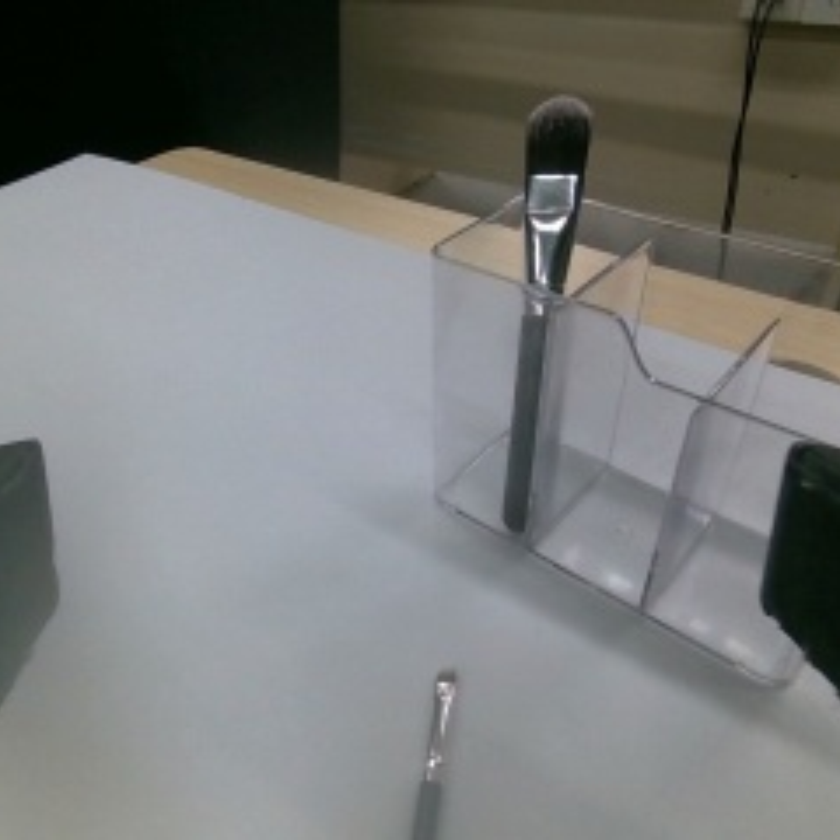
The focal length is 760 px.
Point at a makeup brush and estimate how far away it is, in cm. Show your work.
Position in the image: (558, 141)
Endpoints: (510, 526), (564, 95)
Size in pixels = sqrt((564 - 510)^2 + (526 - 95)^2) = 434 px
Actual size: about 14.0 cm
Distance from the camera = focal length * actual size / size in pixels = 760 * 14.0 / 434 = 24.5 cm
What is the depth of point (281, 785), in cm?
20.2
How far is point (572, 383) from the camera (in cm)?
20.9
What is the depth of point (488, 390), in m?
0.234
